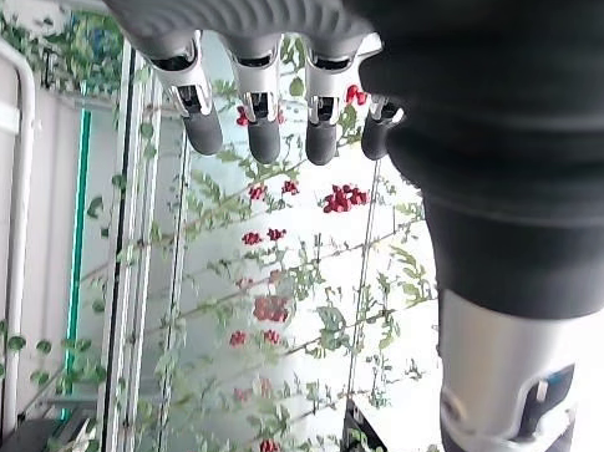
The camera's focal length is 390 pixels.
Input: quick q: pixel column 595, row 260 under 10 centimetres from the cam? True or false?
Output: True
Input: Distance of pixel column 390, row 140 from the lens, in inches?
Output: 2.9 inches
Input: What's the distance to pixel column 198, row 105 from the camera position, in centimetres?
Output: 15.4 centimetres
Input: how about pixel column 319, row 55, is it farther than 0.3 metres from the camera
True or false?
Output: False
